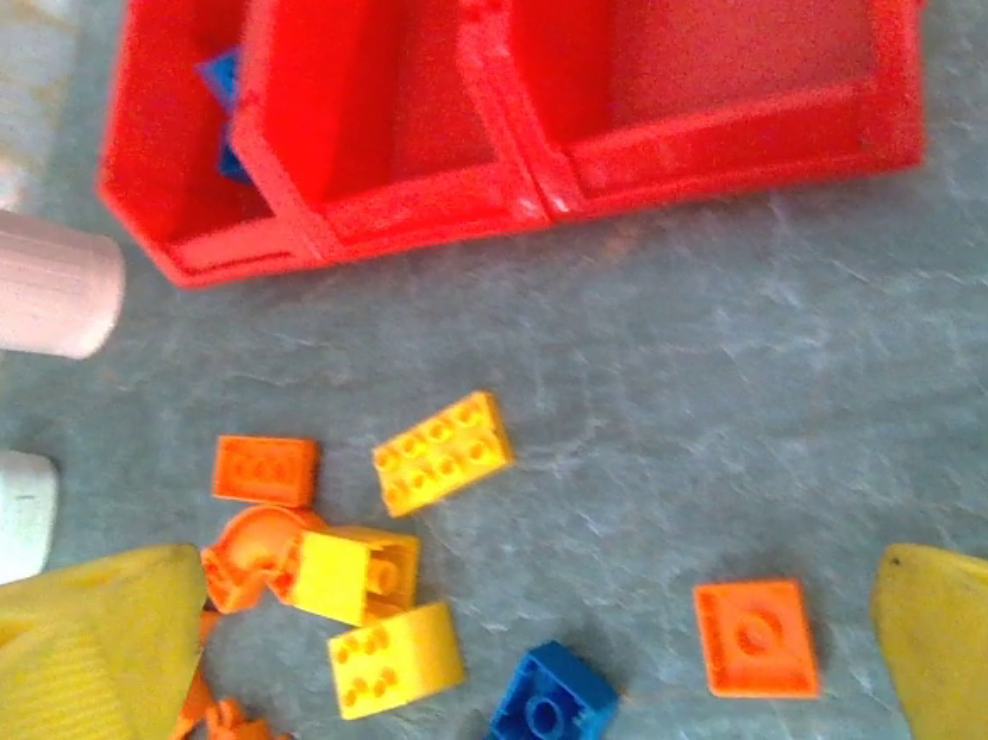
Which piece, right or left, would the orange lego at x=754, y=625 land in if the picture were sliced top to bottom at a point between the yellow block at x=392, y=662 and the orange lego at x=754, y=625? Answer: right
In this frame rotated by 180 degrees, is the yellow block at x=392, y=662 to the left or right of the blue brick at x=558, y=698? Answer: right
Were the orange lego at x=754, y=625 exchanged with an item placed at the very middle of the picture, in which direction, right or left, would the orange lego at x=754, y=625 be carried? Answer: left
